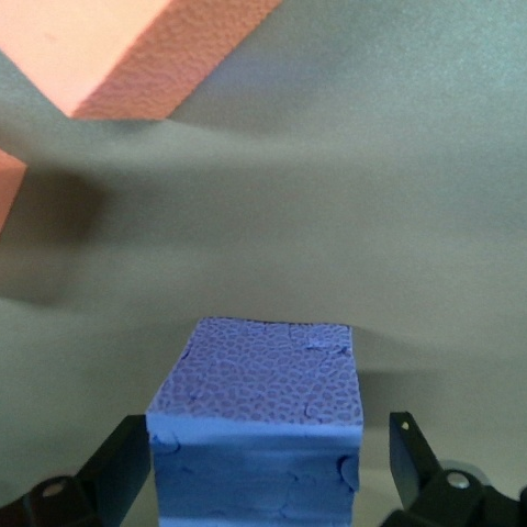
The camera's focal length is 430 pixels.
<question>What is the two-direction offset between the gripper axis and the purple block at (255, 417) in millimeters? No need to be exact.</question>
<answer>left: 1, up: 23</answer>
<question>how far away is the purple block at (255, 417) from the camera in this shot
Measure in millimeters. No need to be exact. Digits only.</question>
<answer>117</answer>
